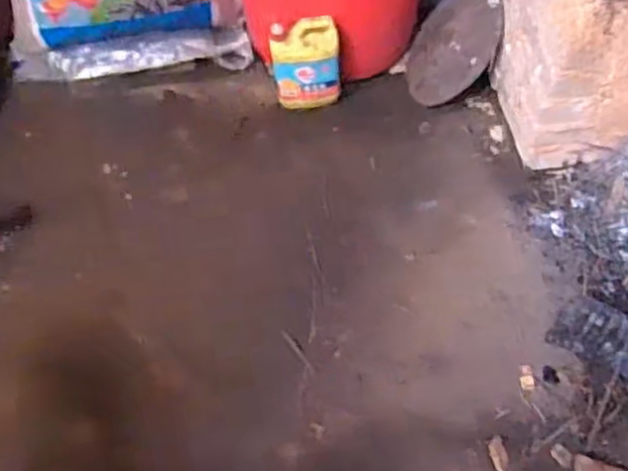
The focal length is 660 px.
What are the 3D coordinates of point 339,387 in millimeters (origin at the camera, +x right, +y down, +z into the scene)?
(45, 261, 1119)

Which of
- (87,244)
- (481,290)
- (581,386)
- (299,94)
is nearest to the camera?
(581,386)

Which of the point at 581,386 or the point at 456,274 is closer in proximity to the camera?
the point at 581,386

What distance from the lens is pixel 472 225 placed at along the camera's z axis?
137.7 cm

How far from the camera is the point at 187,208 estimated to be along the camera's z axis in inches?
57.37

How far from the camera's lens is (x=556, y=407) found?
107.9cm

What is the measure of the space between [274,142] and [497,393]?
768mm

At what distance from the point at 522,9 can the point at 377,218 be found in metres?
0.52

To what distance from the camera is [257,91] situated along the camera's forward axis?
5.512ft

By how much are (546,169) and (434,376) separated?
558mm

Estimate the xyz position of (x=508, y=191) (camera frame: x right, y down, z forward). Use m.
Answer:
(0.427, -0.095, 1.424)

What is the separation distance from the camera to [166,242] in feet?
4.60

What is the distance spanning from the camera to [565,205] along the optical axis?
1350mm

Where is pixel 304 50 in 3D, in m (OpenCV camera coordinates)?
(-0.017, -0.397, 1.465)

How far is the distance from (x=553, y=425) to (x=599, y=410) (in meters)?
0.08

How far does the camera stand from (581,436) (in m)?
1.04

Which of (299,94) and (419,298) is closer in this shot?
(419,298)

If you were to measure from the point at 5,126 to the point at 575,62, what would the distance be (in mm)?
1243

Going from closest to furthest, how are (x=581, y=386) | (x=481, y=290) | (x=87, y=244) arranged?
1. (x=581, y=386)
2. (x=481, y=290)
3. (x=87, y=244)

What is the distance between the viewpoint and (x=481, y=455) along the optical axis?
1036mm

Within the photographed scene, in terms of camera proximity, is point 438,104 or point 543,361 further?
point 438,104

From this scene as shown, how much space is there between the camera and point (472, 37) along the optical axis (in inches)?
59.56

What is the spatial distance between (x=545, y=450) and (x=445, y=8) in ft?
3.47
